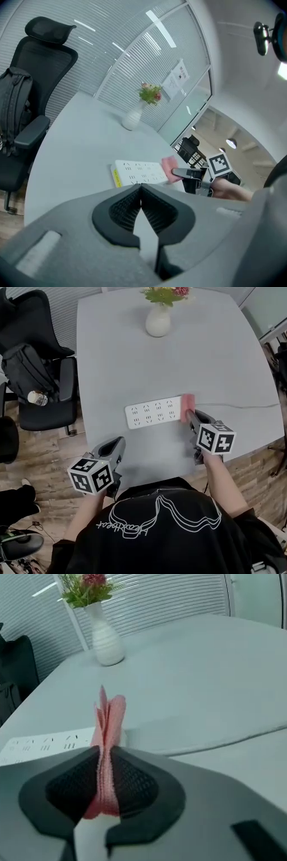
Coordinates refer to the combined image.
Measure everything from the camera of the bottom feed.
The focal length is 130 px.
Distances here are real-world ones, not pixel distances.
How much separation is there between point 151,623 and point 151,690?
68.5 centimetres

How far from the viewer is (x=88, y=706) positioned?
256 millimetres

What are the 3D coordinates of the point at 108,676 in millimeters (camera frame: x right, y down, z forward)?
(-96, -114, 340)

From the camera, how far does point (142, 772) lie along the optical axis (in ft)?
0.254

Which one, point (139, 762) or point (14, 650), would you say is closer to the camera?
point (139, 762)

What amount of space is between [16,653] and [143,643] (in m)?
0.801

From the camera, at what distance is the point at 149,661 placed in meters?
0.354

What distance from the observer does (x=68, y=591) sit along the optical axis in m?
0.200

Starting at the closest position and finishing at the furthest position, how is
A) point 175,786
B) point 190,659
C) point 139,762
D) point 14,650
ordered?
point 175,786 → point 139,762 → point 190,659 → point 14,650

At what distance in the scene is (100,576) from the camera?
7.93 inches

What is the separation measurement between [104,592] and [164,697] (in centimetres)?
35.4

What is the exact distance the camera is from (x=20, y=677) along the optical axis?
57.6 cm

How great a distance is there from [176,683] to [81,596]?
33.6cm

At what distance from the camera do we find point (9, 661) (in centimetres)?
51.0

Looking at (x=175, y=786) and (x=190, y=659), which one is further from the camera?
(x=190, y=659)

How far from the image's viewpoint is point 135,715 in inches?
8.46

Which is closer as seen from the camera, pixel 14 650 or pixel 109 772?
pixel 109 772

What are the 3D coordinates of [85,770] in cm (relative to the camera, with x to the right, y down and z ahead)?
(-3.9, 3.9, 8.5)

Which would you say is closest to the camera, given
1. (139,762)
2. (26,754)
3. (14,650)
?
(139,762)

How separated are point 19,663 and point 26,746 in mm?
795

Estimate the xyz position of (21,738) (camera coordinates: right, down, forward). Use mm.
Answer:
(-211, 52, 170)

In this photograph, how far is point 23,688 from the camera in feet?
2.011

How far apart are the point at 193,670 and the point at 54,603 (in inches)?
34.73
